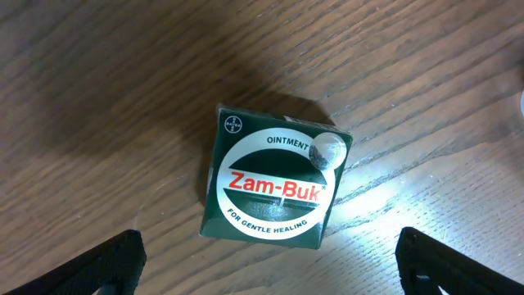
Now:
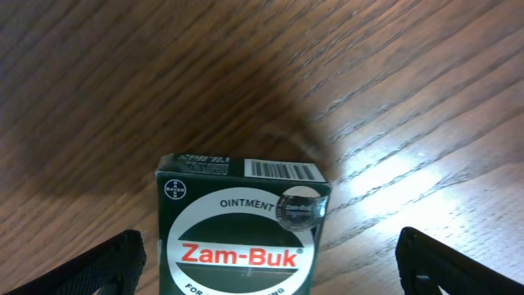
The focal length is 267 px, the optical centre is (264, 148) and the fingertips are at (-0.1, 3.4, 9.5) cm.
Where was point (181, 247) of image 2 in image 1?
[230, 174]
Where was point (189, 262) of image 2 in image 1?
[234, 189]
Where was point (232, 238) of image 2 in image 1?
[272, 171]
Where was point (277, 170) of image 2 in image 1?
[310, 123]
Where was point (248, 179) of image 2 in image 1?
[291, 123]
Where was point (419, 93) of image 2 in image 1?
[420, 77]
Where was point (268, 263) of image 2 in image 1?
[297, 196]
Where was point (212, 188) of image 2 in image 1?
[262, 126]
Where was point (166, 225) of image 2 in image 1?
[220, 155]
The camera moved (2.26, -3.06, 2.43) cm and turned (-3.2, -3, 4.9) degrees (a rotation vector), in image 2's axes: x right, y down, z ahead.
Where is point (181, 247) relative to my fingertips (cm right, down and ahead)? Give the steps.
Same point in image 1: (230, 174)
Lens distortion: small
Without the rotation = (230, 174) rotated by (3.2, 3, -4.9) degrees = (246, 161)
Disparity in y = 161 − 247 = -86 px
Pixels from centre = 161 − 148 = 13 px
Depth = (focal length × move down − pixels from centre × move ahead) ÷ disparity = (267 × (-3.06) − 13 × 2.43) ÷ (-86) = (-817.02 − 31.59) ÷ (-86) = -848.61 ÷ (-86) = 9.9 cm
Right of the camera = (x − centre x) × depth ÷ focal length = (181 − 264) × 9.9 ÷ 267 = -3.1 cm
Down from the camera = (y − centre y) × depth ÷ focal length = (247 − 148) × 9.9 ÷ 267 = 3.7 cm
Offset = (right, down, depth) − fingertips = (-3.1, 3.7, 9.9) − (-0.1, 3.4, 9.5) = (-3.0, 0.3, 0.4) cm
Between the fingers? maybe
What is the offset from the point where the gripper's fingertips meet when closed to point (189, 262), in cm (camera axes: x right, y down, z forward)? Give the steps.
Same point in image 1: (234, 189)
Lens distortion: small
Without the rotation = (234, 189) rotated by (3.2, 3, -4.9) degrees = (251, 176)
Disparity in y = 176 − 262 = -86 px
Pixels from centre = 176 − 148 = 28 px
Depth = (focal length × move down − pixels from centre × move ahead) ÷ disparity = (267 × (-3.06) − 28 × 2.43) ÷ (-86) = (-817.02 − 68.04) ÷ (-86) = -885.06 ÷ (-86) = 10.3 cm
Right of the camera = (x − centre x) × depth ÷ focal length = (189 − 264) × 10.3 ÷ 267 = -2.9 cm
Down from the camera = (y − centre y) × depth ÷ focal length = (262 − 148) × 10.3 ÷ 267 = 4.4 cm
Offset = (right, down, depth) − fingertips = (-2.9, 4.4, 10.3) − (-0.1, 3.4, 9.5) = (-2.8, 1.0, 0.8) cm
Between the fingers? maybe
